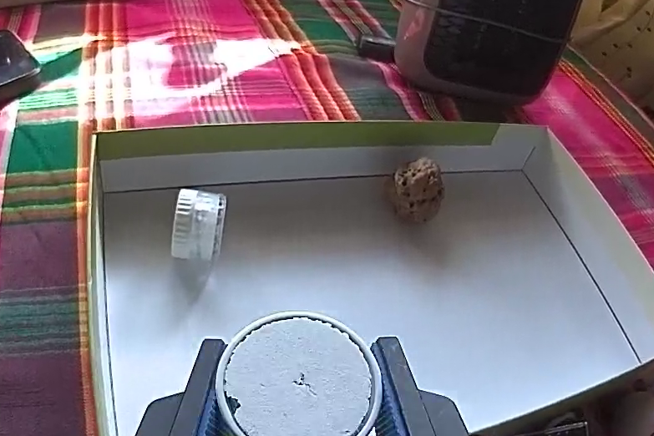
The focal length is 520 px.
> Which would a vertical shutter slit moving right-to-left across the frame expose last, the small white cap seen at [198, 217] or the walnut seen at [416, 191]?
the small white cap
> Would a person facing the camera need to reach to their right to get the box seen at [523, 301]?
no
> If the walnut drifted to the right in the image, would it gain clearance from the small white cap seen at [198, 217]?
yes
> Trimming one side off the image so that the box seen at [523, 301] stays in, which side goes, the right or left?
left
